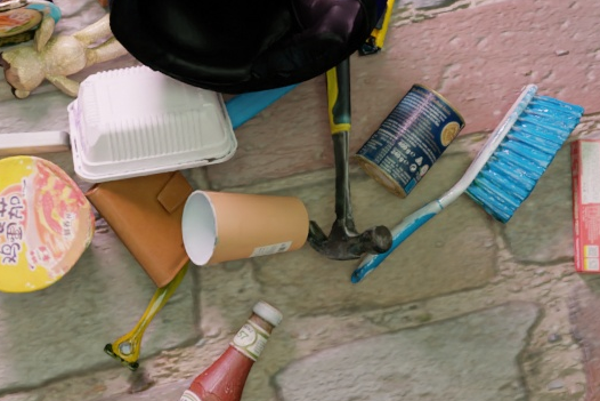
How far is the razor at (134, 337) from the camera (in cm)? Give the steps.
Opposite edges: (185, 264), (130, 369)
Physical size across the view ≈ 12.9 cm
Apparent size = sqrt((185 - 130)^2 + (369 - 264)^2) = 119 px
Focal length ≈ 1050 px
Depth = focal length * physical size / apparent size = 1050 * 12.9 / 119 = 113.8 cm
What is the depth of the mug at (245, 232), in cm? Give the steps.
Opposite edges: (181, 227), (309, 227)
Physical size across the view ≈ 13.8 cm
Apparent size = 309 - 181 = 128 px
Depth = focal length * physical size / apparent size = 1050 * 13.8 / 128 = 113.2 cm
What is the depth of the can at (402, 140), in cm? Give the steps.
Opposite edges: (445, 99), (377, 181)
Physical size across the view ≈ 12.0 cm
Apparent size = sqrt((445 - 377)^2 + (181 - 99)^2) = 107 px
Depth = focal length * physical size / apparent size = 1050 * 12.0 / 107 = 117.8 cm
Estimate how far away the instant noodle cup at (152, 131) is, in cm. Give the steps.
Opposite edges: (68, 132), (226, 108)
Physical size across the view ≈ 17.3 cm
Apparent size = sqrt((226 - 68)^2 + (132 - 108)^2) = 160 px
Depth = focal length * physical size / apparent size = 1050 * 17.3 / 160 = 113.5 cm
